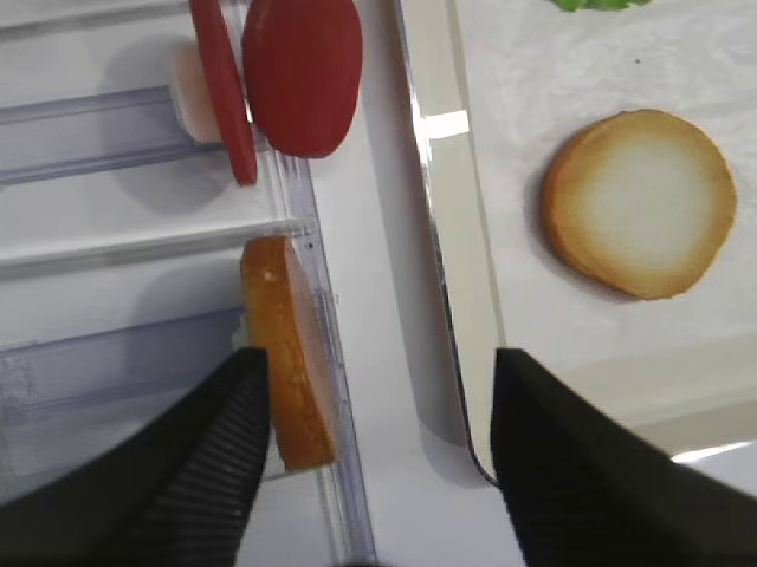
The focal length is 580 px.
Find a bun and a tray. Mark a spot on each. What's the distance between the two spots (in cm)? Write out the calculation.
Bun: at (640, 194), depth ≈ 29.5 cm
Tray: at (127, 219), depth ≈ 28.9 cm
Gap across the image ≈ 25.8 cm
Depth gap = 29.5 − 28.9 = 0.6 cm
Distance = √(gap across the image² + depth gap²) = √(25.8² + 0.6²) = 25.8 cm
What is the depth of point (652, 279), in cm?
29.9
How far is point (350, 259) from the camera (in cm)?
30.3
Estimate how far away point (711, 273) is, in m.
0.32
